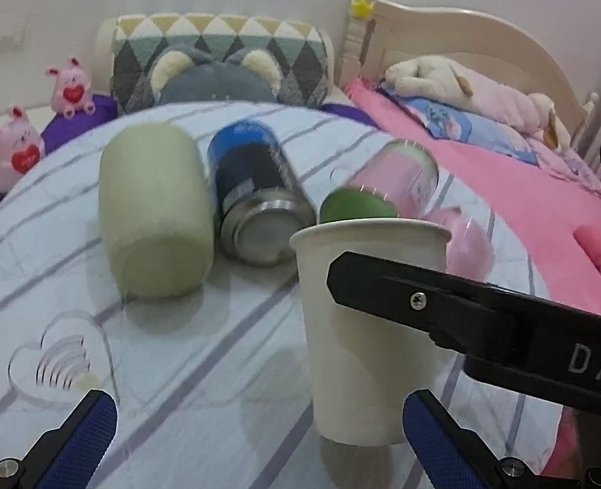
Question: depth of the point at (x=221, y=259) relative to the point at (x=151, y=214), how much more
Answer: 2.5 inches

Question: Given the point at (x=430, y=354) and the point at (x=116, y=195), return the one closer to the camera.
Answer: The point at (x=430, y=354)

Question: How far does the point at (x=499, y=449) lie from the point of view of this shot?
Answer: 6.5 inches

